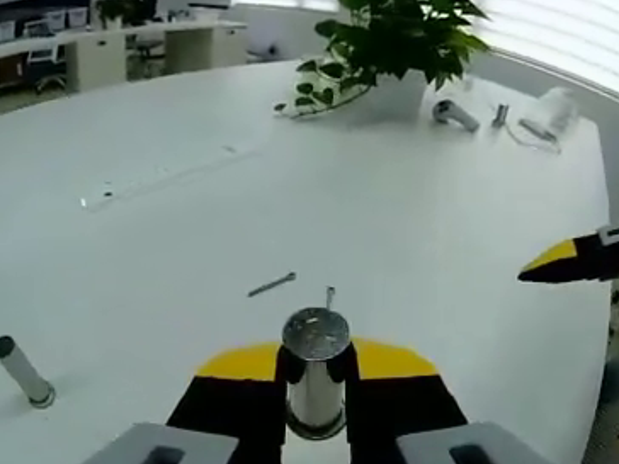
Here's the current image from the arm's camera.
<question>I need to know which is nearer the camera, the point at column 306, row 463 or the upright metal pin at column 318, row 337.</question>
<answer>upright metal pin at column 318, row 337</answer>
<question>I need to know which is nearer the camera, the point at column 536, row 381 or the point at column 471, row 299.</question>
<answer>point at column 536, row 381</answer>
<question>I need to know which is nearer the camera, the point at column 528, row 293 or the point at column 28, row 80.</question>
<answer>point at column 528, row 293</answer>
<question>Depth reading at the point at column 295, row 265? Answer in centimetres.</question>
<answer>36.9</answer>
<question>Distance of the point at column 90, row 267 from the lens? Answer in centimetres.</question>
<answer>32.0</answer>
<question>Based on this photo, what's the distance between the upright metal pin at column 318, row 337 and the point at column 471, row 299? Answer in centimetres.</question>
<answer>29.2</answer>
